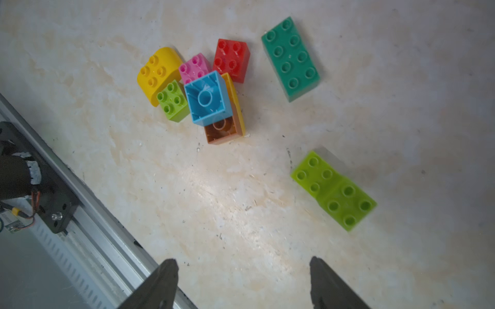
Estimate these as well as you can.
Operator: I'd like to know the vertical offset, gripper frame, from my fingers' line to the yellow brick located at [158, 73]. No need to be exact. Reply in plain English.
Robot: Offset is 3 in up.
Operator: How far must the arm move sideways so the gripper is aligned with the yellow brick located at [158, 73]? No need to be exact. Reply in plain English.
Robot: 4 in left to line up with the yellow brick located at [158, 73].
Operator: Tell me the along-axis distance from the gripper's tips to the yellow brick located at [158, 73]. No need to be exact. Reply in plain English.
Robot: 6 in forward.
Operator: What's the approach distance from the fingertips to the blue brick located at [208, 101]? No need to be exact. Reply in plain English.
Robot: Roughly 4 in.
Operator: is it lined up with the blue brick located at [208, 101] within 1 in or not
Reply YES or NO.
Robot: NO
